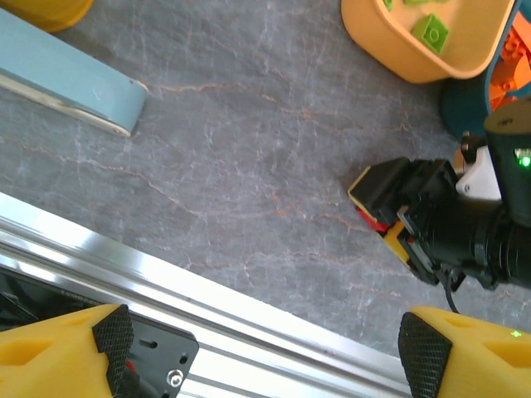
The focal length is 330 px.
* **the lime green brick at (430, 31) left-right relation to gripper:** right
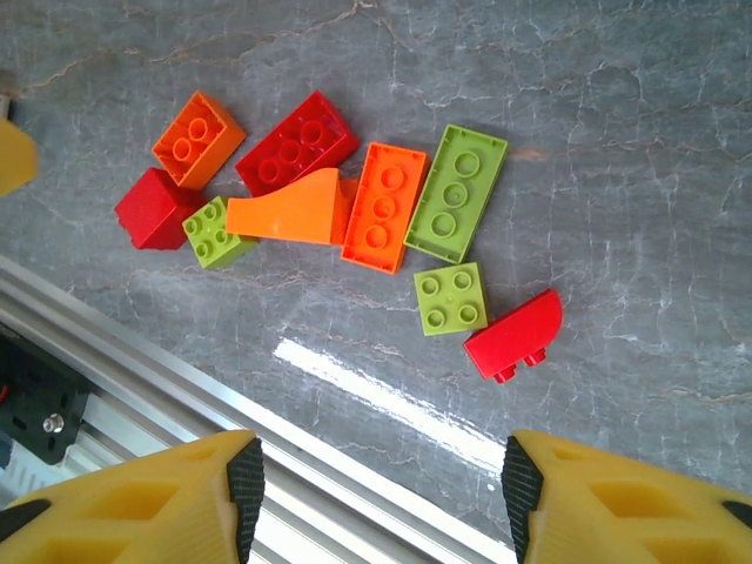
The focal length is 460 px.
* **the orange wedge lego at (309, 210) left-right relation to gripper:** left
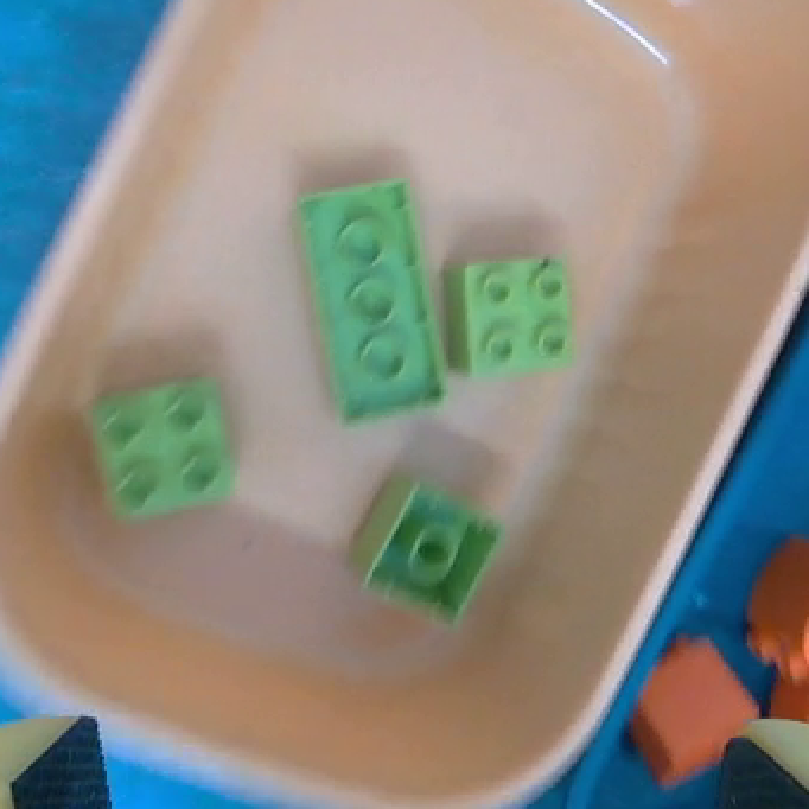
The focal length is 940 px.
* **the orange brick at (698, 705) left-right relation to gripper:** right
